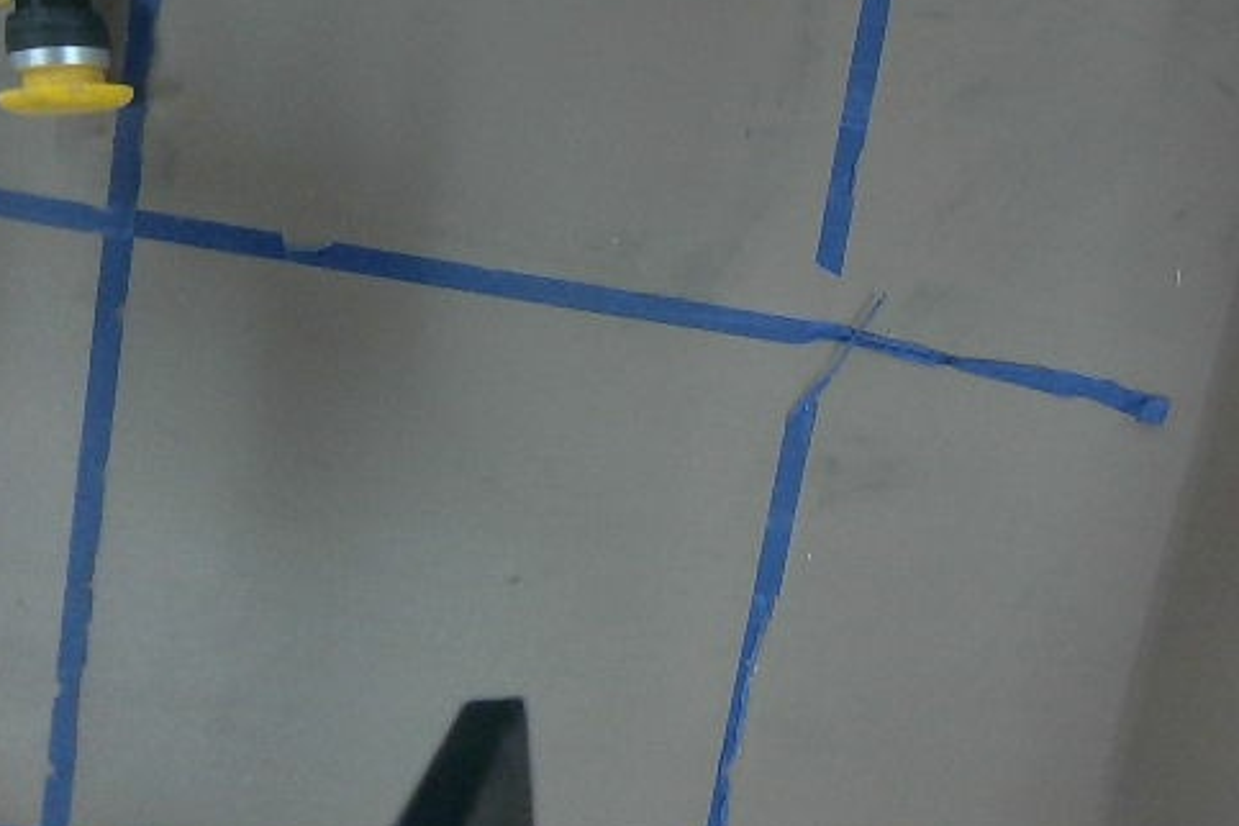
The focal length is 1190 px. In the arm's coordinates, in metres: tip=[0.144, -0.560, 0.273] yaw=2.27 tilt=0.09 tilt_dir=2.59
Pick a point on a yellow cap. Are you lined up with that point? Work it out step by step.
Yellow cap: at (57, 88)
Going straight down, the gripper lands at: (772, 395)
Offset right in the image ~ -0.221 m
Offset up in the image ~ 0.109 m
Image right, in the arm's axes = (cos(yaw), sin(yaw)) = (cos(2.27), sin(2.27)) = (-0.644, 0.765)
Image up, in the arm's axes = (-sin(yaw), cos(yaw)) = (-0.765, -0.644)
Move = offset right * image right + offset up * image up = -0.221 * (-0.644, 0.765) + 0.109 * (-0.765, -0.644) = (0.059, -0.239) m
Target = tip + move = (0.144, -0.560) + (0.059, -0.239) = (0.203, -0.799) m
Distance to move = sqrt(0.059**2 + (-0.239)**2) = 0.246 m
Lined up (within 0.02 m)? 0.246 >= 0.02, so no
